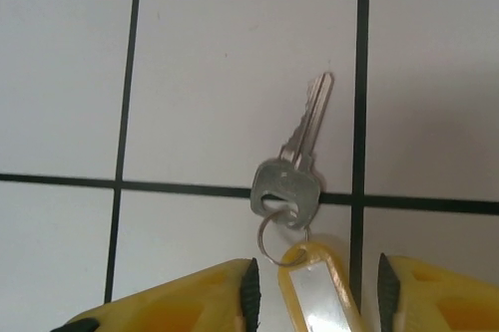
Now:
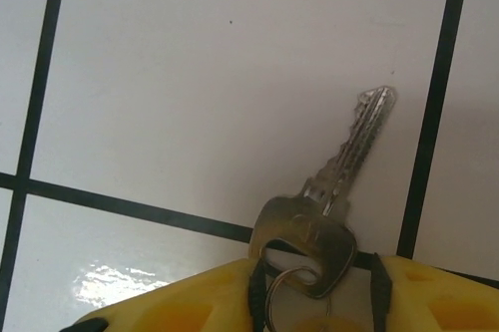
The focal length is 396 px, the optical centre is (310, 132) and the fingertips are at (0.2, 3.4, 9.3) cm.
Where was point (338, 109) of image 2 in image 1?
[297, 93]
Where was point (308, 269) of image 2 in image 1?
[290, 210]
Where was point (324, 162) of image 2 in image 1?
[292, 131]
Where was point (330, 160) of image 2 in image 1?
[296, 129]
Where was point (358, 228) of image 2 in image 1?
[322, 173]
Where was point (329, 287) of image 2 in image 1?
[306, 222]
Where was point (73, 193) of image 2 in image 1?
[147, 185]
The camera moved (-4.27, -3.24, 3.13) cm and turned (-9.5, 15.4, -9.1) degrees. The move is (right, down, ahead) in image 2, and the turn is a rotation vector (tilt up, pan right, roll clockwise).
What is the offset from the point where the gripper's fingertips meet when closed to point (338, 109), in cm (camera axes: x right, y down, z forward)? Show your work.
Same point in image 1: (297, 93)
Lens distortion: small
Without the rotation = (297, 93) rotated by (9.5, -15.4, 9.1) degrees = (197, 11)
Disparity in x = 197 − 338 = -141 px
Pixels from centre = 197 − 310 = -113 px
Depth = (focal length × move right − pixels from centre × move ahead) ÷ disparity = (396 × (-4.27) − (-113) × 3.13) ÷ (-141) = (-1690.92 − (-353.69)) ÷ (-141) = -1337.23 ÷ (-141) = 9.5 cm
Right of the camera = (x − centre x) × depth ÷ focal length = (338 − 310) × 9.5 ÷ 396 = 0.7 cm
Down from the camera = (y − centre y) × depth ÷ focal length = (109 − 132) × 9.5 ÷ 396 = -0.6 cm
Offset = (right, down, depth) − fingertips = (0.7, -0.6, 9.5) − (0.2, 3.4, 9.3) = (0.5, -4.0, 0.2) cm
Between the fingers? no
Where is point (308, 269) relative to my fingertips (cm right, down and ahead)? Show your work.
Same point in image 1: (290, 210)
Lens distortion: small
Without the rotation = (290, 210) rotated by (9.5, -15.4, 9.1) degrees = (173, 133)
Disparity in y = 133 − 269 = -136 px
Pixels from centre = 133 − 132 = 1 px
Depth = (focal length × move down − pixels from centre × move ahead) ÷ disparity = (396 × (-3.24) − 1 × 3.13) ÷ (-136) = (-1283.04 − 3.13) ÷ (-136) = -1286.17 ÷ (-136) = 9.5 cm
Right of the camera = (x − centre x) × depth ÷ focal length = (308 − 310) × 9.5 ÷ 396 = 0.0 cm
Down from the camera = (y − centre y) × depth ÷ focal length = (269 − 132) × 9.5 ÷ 396 = 3.3 cm
Offset = (right, down, depth) − fingertips = (0.0, 3.3, 9.5) − (0.2, 3.4, 9.3) = (-0.2, -0.1, 0.2) cm
Between the fingers? yes
